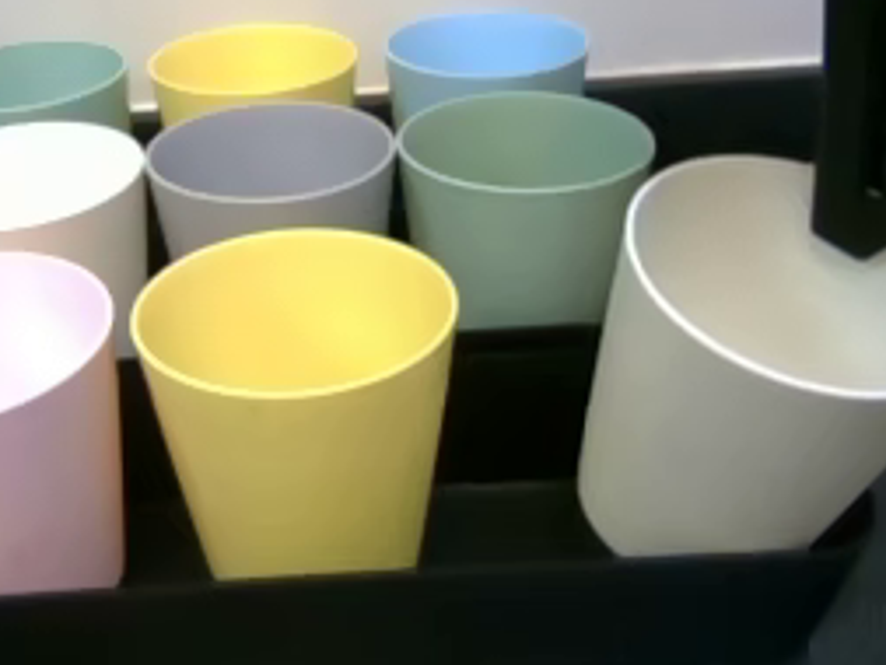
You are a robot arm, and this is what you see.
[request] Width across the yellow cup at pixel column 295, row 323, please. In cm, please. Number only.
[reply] 6.2
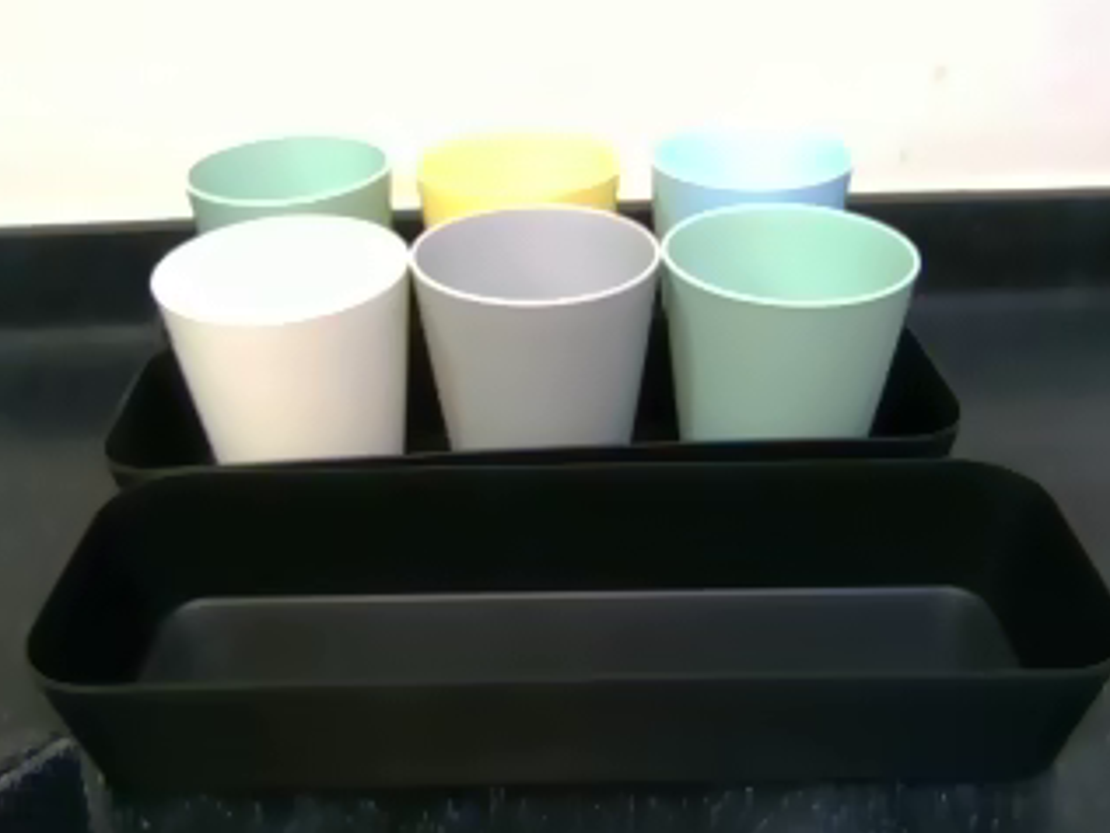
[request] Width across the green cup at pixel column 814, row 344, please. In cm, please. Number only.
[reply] 6.7
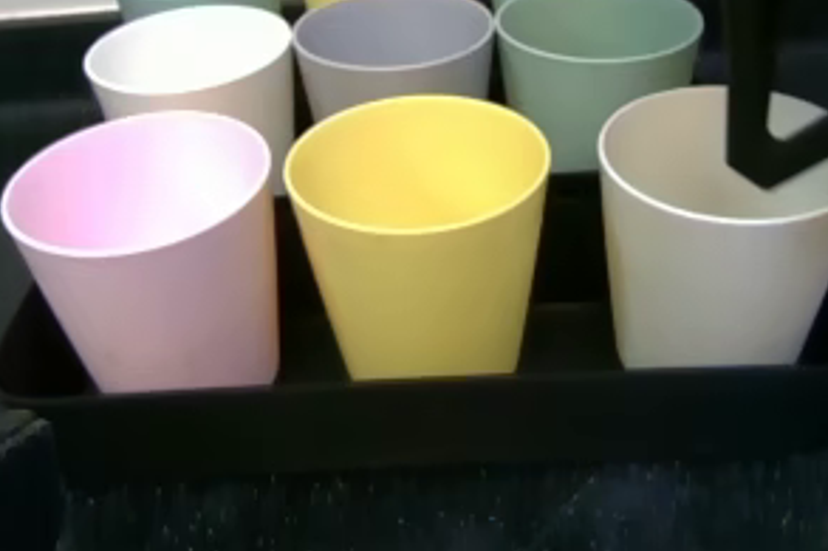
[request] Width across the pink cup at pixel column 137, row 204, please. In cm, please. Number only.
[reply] 6.6
